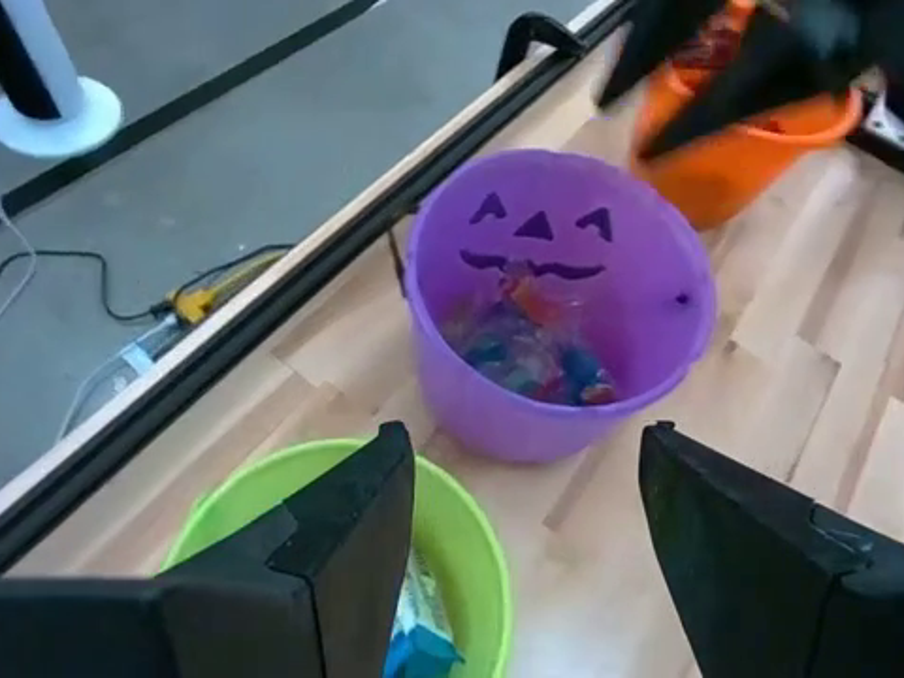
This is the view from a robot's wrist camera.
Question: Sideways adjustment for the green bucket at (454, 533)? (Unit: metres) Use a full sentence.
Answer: To line the gripper up with the green bucket at (454, 533), it needs to move 0.020 metres to the left.

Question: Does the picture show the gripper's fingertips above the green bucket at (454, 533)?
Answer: Yes.

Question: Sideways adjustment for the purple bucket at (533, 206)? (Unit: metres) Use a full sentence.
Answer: To line the gripper up with the purple bucket at (533, 206), it needs to move 0.029 metres to the right.

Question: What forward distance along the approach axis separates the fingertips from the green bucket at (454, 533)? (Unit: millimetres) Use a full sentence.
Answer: In the pointing direction, the distance still to close between the jaws and the green bucket at (454, 533) is 154 millimetres.

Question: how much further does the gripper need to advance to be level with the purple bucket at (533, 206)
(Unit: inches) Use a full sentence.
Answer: The fingertips would draw level with the purple bucket at (533, 206) after a forward move of 12.6 inches.

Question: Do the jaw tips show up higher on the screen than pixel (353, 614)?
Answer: Yes.

